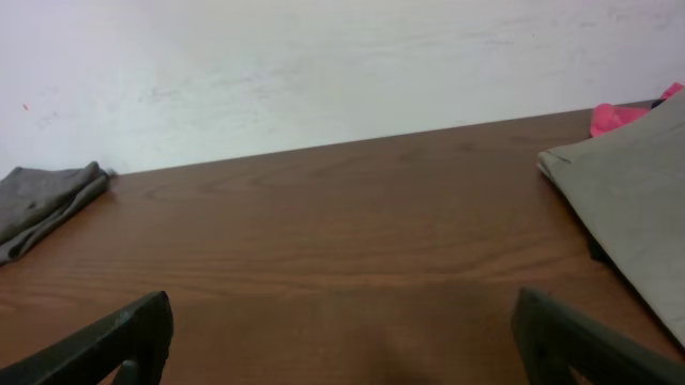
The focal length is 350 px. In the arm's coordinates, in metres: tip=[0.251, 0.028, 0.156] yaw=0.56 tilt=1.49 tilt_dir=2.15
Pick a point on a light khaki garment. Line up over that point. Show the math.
Light khaki garment: at (617, 172)
Going straight down, the gripper lands: below the picture
Error right in the picture ≈ 0.248 m
Error up in the picture ≈ 0.242 m
Picture right, in the arm's axes = (cos(yaw), sin(yaw)) = (cos(0.56), sin(0.56)) = (0.847, 0.531)
Picture up, in the arm's axes = (-sin(yaw), cos(yaw)) = (-0.531, 0.847)
Move = error right × picture right + error up × picture up = 0.248 × (0.847, 0.531) + 0.242 × (-0.531, 0.847) = (0.082, 0.337) m
New position = tip + move = (0.251, 0.028) + (0.082, 0.337) = (0.333, 0.365) m
Distance to move = √(0.082² + 0.337²) = 0.347 m
Lined up before the move (within 0.02 m)? 0.347 ≥ 0.02, so no
